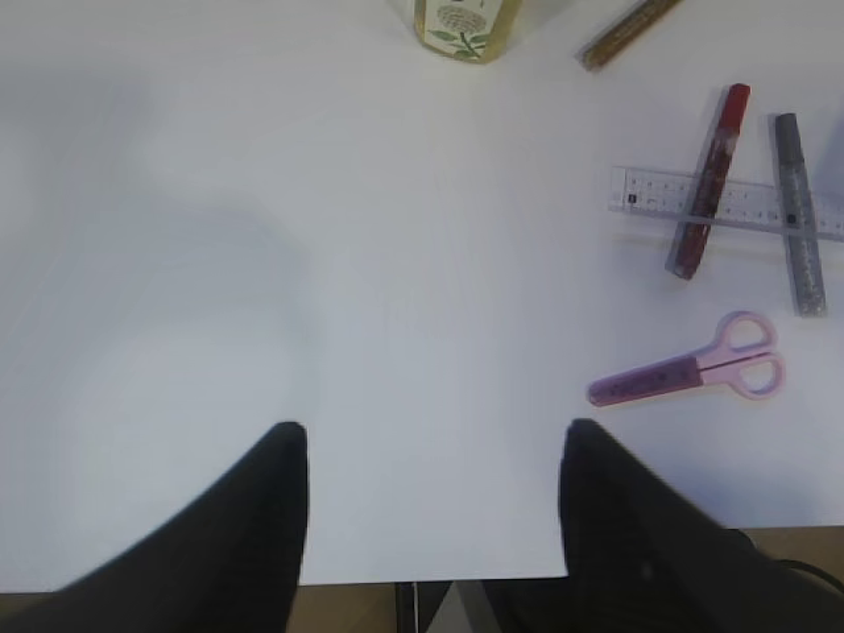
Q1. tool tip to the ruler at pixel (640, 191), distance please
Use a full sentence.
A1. The gap between the jaw tips and the ruler at pixel (640, 191) is about 0.338 meters.

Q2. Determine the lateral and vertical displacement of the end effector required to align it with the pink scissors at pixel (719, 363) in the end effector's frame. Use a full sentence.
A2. Aligning the claw with the pink scissors at pixel (719, 363) in the gripper's own frame takes 0.178 meters right and 0.110 meters down.

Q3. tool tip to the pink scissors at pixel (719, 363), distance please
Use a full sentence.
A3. The gap between the jaw tips and the pink scissors at pixel (719, 363) is about 0.333 meters.

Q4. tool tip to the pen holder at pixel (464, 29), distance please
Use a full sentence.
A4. The gap between the jaw tips and the pen holder at pixel (464, 29) is about 0.317 meters.

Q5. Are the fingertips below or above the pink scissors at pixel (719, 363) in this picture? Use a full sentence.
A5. In the picture, the fingertips are below the pink scissors at pixel (719, 363).

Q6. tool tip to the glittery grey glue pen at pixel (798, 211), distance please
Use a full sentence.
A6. The gap between the jaw tips and the glittery grey glue pen at pixel (798, 211) is about 0.383 meters.

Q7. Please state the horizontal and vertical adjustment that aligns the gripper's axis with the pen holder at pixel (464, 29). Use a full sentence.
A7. The sideways and vertical offset from the gripper's axis to the pen holder at pixel (464, 29) is 0.020 meters right and 0.081 meters up.

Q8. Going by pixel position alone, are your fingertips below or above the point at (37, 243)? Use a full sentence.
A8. The fingertips appear below the point at (37, 243) in the 2D image.

